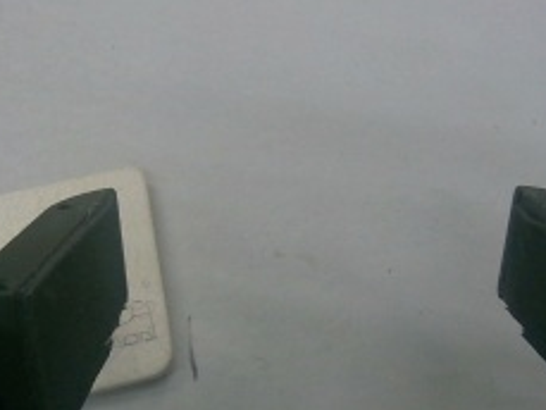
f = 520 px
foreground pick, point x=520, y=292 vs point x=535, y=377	Point x=520, y=292.
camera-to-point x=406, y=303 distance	12.4 centimeters.
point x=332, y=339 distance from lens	12.0 centimeters.
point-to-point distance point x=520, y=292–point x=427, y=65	9.3 centimeters.
